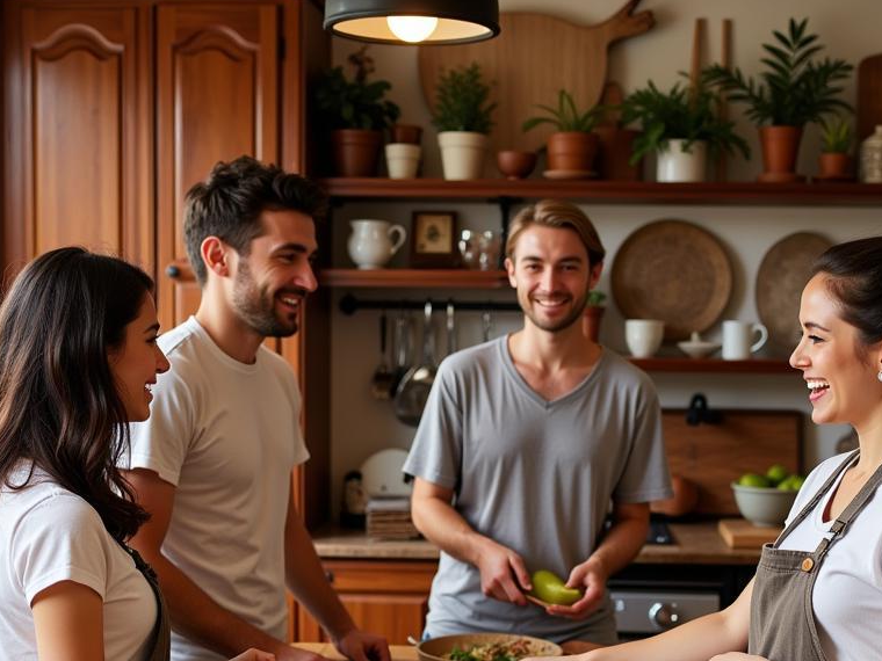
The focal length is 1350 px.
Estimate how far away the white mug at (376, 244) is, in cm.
441.4
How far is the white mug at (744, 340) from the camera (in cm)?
445.7
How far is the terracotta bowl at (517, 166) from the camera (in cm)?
439.8
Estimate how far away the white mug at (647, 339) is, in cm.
445.7
